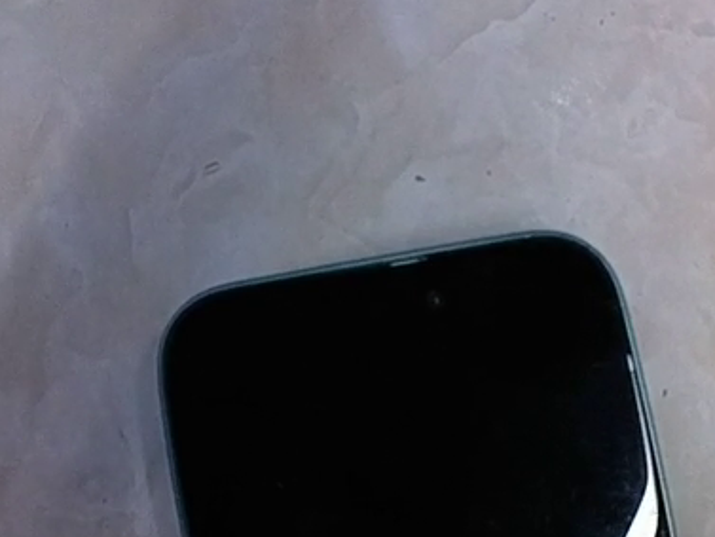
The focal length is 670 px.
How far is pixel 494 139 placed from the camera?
11.5 cm

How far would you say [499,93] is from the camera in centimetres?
11.7

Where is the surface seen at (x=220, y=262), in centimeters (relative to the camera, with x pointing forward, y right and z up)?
(12.2, -2.5, 0.1)

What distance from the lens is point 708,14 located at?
4.38 inches

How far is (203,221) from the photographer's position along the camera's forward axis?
0.125 m

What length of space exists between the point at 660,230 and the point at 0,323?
5.21 inches

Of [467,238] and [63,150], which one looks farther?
[63,150]

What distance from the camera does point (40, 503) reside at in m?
0.120

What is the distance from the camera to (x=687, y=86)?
109 millimetres

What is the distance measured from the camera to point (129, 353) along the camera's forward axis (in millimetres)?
122

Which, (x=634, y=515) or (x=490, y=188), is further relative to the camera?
(x=490, y=188)

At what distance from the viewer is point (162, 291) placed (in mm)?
123

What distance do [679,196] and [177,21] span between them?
0.110 metres

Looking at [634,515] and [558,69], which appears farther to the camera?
[558,69]

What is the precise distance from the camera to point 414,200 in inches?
4.56

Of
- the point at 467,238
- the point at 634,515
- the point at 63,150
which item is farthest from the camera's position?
the point at 63,150

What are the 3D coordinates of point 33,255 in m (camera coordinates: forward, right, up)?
(0.133, -0.070, 0.003)

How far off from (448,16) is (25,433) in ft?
0.389

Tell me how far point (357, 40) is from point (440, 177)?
0.112ft

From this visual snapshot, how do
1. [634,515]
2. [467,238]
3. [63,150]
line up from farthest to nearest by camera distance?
[63,150] > [467,238] > [634,515]

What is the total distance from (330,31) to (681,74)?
0.224ft

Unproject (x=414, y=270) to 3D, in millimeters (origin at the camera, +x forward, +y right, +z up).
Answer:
(105, 9, 0)

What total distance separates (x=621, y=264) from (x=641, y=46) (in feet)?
0.142
